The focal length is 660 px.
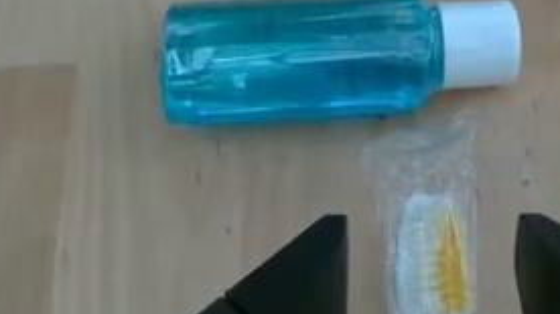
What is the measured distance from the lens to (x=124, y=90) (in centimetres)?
18.5

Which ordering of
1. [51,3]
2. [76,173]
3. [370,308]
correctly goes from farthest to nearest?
[51,3] > [76,173] > [370,308]

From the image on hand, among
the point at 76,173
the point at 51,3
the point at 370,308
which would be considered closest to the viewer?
the point at 370,308

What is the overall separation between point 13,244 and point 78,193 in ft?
0.063

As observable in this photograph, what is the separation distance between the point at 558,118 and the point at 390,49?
0.164 feet

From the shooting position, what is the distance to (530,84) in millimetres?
171

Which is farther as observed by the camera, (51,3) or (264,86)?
(51,3)

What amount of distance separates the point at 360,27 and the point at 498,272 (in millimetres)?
69

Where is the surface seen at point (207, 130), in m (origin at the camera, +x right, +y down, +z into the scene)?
(-0.018, -0.007, 0.178)

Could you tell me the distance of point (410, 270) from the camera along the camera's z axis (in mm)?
158

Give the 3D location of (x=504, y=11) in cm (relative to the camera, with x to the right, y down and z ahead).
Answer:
(5.6, -3.7, 15.7)

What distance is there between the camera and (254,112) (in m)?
0.166

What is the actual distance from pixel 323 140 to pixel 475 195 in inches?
1.64

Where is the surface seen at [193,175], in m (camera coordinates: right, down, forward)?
(-0.021, 0.004, 0.174)

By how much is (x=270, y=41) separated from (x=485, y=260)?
76 millimetres

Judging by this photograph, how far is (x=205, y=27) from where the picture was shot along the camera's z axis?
0.548 feet

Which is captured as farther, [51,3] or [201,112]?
[51,3]

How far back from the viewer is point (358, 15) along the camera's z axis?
16.5cm

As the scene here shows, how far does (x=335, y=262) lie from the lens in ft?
0.293

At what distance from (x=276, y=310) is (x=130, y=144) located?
11.5cm

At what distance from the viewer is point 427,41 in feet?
0.522

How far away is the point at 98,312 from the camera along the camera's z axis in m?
0.164

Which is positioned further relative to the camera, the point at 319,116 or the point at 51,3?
the point at 51,3
